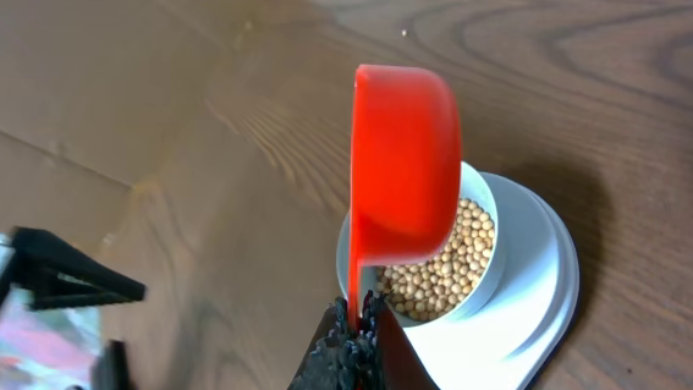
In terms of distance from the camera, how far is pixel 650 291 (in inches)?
9.01

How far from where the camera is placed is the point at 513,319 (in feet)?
0.775

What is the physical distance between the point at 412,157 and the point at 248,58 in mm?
796

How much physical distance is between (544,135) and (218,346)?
0.419 m

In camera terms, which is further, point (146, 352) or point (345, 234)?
point (146, 352)

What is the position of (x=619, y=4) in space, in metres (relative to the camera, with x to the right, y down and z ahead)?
(0.222, -0.156, 0.320)

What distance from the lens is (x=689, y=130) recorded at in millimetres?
250

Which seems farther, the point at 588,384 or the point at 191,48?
the point at 191,48

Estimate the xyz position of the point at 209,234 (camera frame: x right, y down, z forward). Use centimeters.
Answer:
(-20.7, 5.9, 60.1)

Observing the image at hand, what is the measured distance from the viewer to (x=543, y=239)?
243mm

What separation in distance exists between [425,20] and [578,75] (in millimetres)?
219

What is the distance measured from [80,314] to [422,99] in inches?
44.49

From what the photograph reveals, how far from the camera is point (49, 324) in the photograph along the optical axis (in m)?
0.930

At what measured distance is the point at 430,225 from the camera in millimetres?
94

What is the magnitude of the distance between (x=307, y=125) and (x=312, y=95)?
0.055m

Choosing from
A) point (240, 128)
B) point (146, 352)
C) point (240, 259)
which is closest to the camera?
point (240, 259)

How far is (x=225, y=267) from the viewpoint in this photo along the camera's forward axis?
53.5cm

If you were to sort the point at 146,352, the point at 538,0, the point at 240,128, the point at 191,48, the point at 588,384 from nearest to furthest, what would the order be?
the point at 588,384, the point at 538,0, the point at 146,352, the point at 240,128, the point at 191,48

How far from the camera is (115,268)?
801 mm

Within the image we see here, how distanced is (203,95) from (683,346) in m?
0.897

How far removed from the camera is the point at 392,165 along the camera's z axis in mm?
92

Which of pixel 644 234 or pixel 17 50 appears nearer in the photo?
pixel 644 234

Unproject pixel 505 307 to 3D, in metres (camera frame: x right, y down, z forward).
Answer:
(0.097, 0.069, 0.241)
